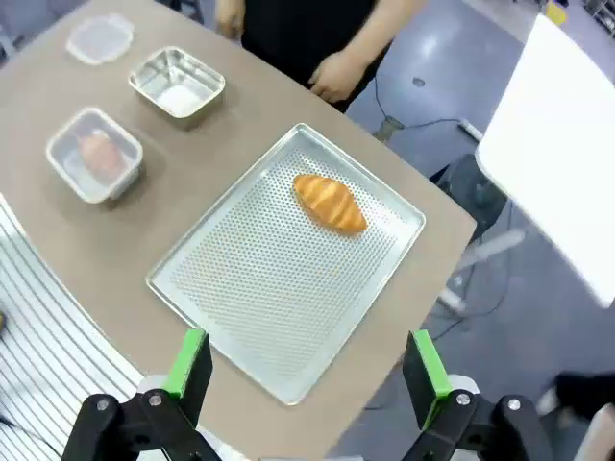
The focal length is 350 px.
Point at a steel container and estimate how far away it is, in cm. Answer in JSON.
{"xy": [178, 85], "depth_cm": 64.0}
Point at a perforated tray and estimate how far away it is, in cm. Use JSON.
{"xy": [251, 318], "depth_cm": 52.8}
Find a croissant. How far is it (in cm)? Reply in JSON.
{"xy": [329, 202], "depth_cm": 55.9}
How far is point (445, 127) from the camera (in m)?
1.878
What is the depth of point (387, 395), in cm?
137.2
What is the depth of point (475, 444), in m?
0.080
